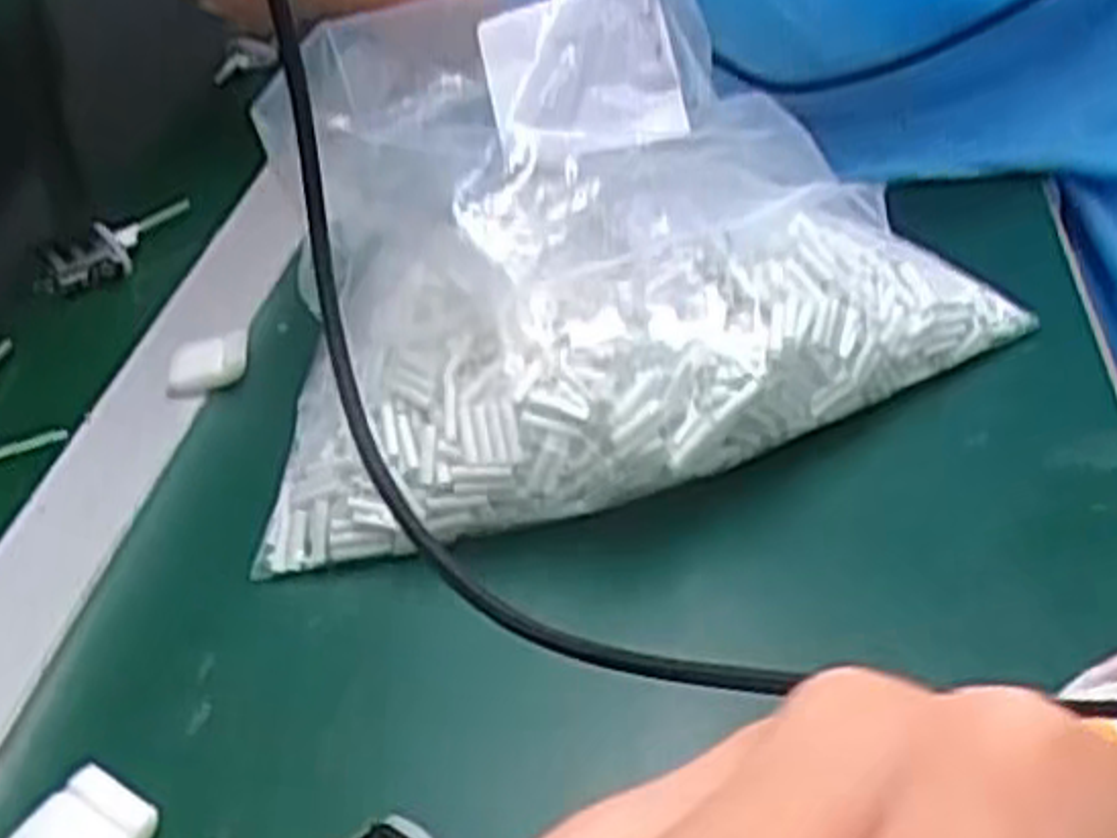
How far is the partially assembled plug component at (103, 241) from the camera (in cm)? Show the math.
Opposite edges: (41, 255), (190, 208)
True size ≈ 8.3 cm
Apparent size = √((190 - 41)² + (255 - 208)²) = 156 px
Focal length ≈ 1370 px
Depth = focal length × true size / apparent size = 1370 × 8.3 / 156 = 72.9 cm
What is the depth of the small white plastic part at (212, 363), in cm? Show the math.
Opposite edges: (167, 376), (248, 354)
True size ≈ 3.8 cm
Apparent size = √((248 - 167)² + (376 - 354)²) = 84 px
Depth = focal length × true size / apparent size = 1370 × 3.8 / 84 = 62.0 cm
